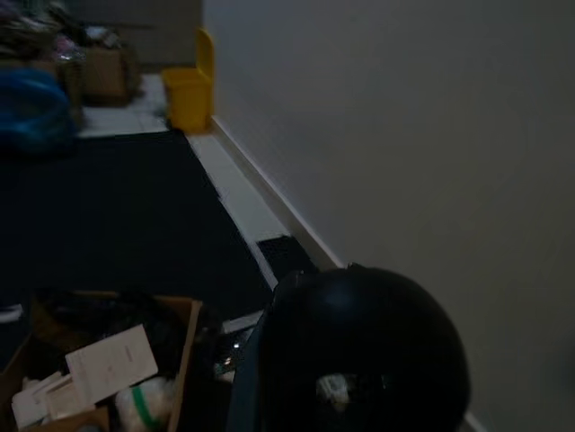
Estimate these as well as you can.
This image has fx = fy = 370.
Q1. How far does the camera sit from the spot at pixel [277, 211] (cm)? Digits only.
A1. 126.9

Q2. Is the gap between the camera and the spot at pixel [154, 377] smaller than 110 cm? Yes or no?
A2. Yes

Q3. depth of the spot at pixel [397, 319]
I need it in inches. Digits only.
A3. 3.6

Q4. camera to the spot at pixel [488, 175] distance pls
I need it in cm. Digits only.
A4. 59.0

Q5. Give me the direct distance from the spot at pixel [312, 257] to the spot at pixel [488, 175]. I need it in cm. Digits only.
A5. 61.5

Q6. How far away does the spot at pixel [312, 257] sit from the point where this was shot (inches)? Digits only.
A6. 43.8

